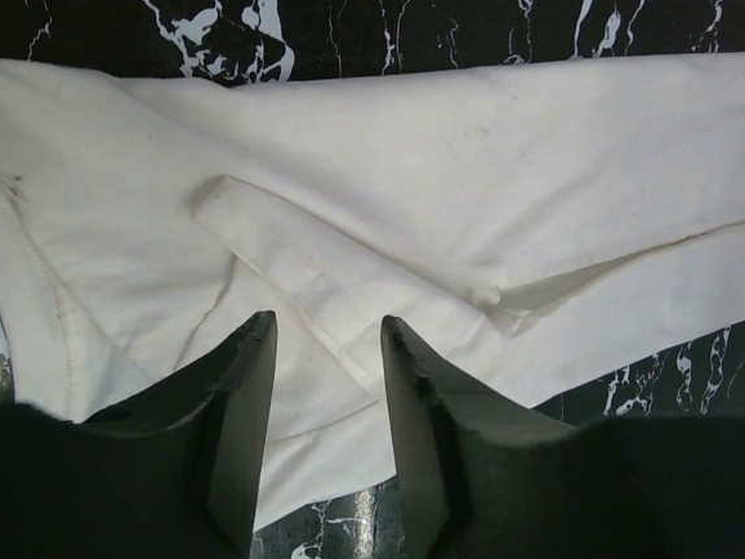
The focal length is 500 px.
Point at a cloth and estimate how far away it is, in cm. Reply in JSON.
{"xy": [543, 213], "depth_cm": 32.2}
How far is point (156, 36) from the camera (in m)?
0.20
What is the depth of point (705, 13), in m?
0.33
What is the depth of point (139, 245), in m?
0.22
